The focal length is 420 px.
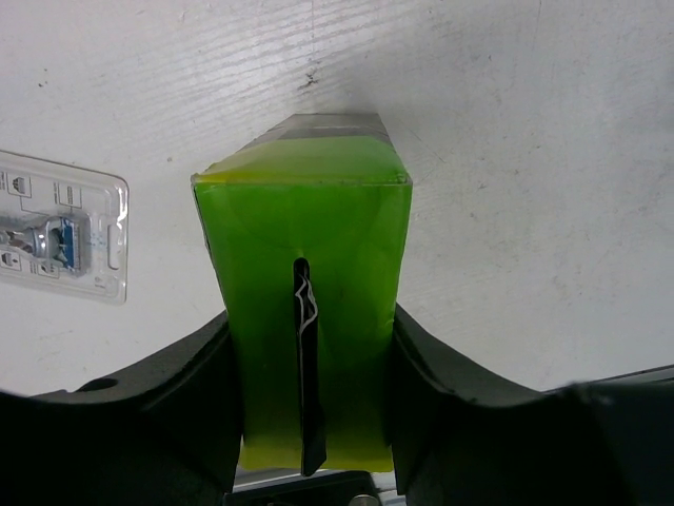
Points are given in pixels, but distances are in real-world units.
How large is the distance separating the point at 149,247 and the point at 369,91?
19.2 centimetres

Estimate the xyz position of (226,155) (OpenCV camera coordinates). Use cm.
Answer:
(-7.2, -6.8, 27.7)

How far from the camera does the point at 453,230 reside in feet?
0.965

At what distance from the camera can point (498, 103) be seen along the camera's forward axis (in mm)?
259

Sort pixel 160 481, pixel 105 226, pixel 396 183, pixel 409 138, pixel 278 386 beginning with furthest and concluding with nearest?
pixel 105 226
pixel 409 138
pixel 278 386
pixel 396 183
pixel 160 481

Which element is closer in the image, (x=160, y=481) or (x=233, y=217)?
(x=160, y=481)

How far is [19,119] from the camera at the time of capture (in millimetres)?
270

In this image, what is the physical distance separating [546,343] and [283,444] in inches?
10.86

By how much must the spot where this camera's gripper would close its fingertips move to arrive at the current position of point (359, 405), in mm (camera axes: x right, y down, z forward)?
(12, 26, -29)

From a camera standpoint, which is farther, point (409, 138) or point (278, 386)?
point (409, 138)

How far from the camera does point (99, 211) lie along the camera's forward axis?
29.3cm

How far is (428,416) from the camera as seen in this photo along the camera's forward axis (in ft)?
0.235

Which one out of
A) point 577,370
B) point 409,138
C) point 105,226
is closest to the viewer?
point 409,138

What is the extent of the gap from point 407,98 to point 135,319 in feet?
0.869

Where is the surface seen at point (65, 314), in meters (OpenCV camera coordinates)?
(-0.217, 0.046, 0.330)

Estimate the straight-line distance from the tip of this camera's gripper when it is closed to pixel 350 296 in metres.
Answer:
0.044

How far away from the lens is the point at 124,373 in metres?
0.082

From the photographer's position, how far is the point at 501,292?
31.3cm

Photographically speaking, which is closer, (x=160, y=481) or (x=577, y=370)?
(x=160, y=481)

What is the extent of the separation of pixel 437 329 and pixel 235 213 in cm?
26.0

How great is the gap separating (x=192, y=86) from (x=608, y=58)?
25.6 cm

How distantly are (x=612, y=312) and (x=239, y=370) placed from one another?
317 millimetres

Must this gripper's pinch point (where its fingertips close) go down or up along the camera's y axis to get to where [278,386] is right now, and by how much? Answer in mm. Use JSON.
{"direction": "down", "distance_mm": 20}

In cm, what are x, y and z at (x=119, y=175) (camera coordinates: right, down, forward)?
(-14.9, -5.7, 28.4)

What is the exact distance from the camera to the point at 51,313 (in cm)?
33.0

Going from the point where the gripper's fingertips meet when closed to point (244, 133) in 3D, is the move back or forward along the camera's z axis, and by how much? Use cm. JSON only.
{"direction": "forward", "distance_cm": 12.2}

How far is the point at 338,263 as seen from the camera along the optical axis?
10.4 centimetres
